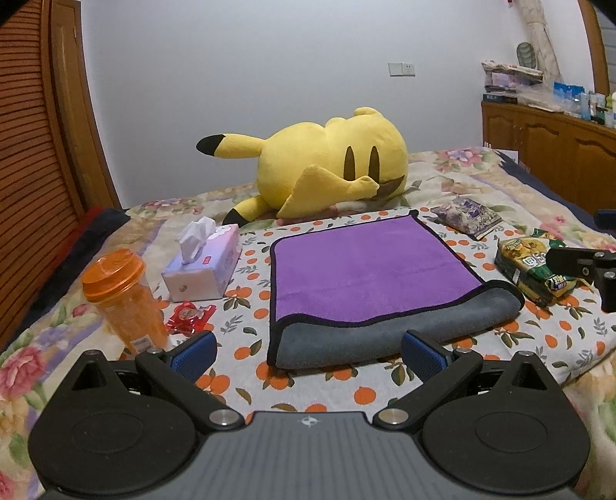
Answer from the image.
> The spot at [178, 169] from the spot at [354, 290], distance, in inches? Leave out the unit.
64.9
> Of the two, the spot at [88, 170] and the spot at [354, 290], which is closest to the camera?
spot at [354, 290]
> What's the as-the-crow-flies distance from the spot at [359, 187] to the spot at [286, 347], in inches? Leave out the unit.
17.4
